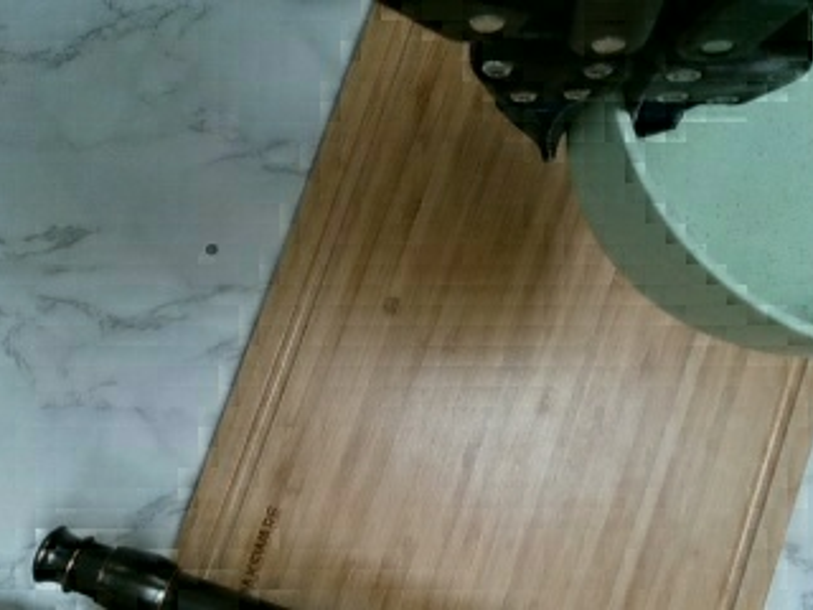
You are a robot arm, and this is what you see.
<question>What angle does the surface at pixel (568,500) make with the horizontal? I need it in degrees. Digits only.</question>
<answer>0</answer>
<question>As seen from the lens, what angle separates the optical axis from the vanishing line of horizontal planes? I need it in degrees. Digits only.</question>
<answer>85</answer>
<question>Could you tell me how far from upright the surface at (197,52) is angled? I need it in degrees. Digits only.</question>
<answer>90</answer>
